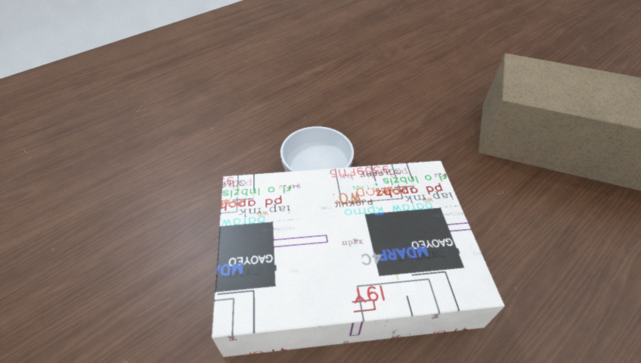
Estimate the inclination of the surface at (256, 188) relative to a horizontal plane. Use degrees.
0
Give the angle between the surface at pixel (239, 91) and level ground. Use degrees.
0
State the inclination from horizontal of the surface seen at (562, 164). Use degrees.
90
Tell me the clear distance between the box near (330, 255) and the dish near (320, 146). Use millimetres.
5
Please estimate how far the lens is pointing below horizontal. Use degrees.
49
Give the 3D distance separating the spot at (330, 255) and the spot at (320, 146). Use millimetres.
147
